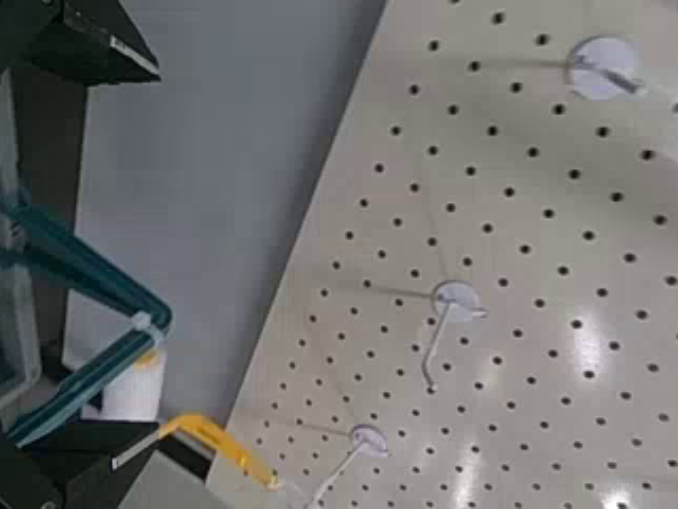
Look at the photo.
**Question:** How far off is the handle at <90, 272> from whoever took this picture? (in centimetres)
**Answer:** 25.8cm

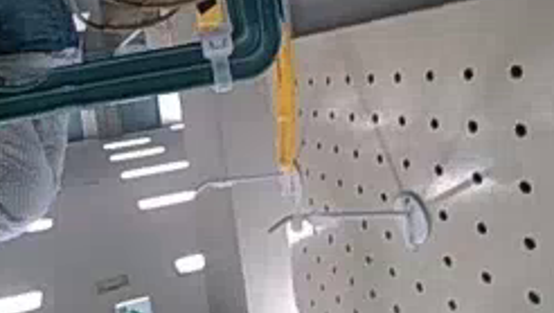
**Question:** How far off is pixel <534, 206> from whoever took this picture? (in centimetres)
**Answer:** 26.0cm

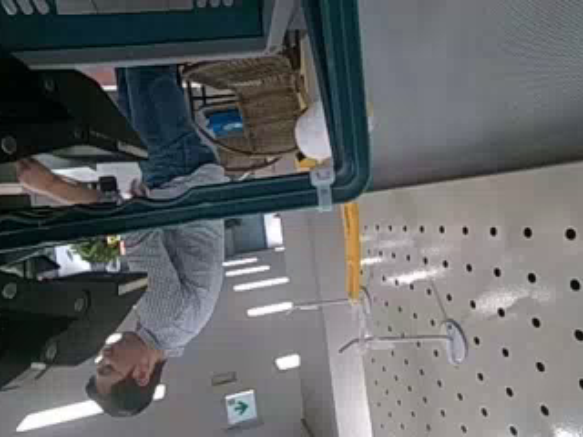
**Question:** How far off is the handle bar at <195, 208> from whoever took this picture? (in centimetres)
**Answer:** 13.5cm

